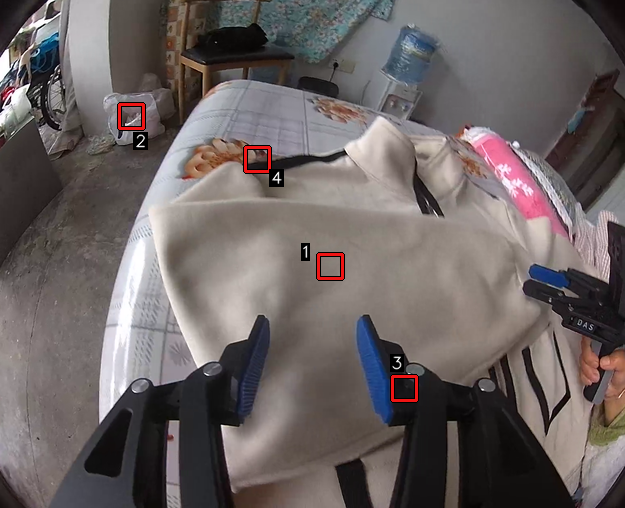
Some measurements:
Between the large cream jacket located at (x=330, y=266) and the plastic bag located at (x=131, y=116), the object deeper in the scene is the plastic bag.
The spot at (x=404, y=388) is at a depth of 6.8 centimeters.
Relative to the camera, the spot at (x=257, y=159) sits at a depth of 24.1 centimeters.
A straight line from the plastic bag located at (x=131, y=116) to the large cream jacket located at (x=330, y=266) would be 130.0 centimeters long.
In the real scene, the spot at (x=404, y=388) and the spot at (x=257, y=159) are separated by 24.0 centimeters, point to point.
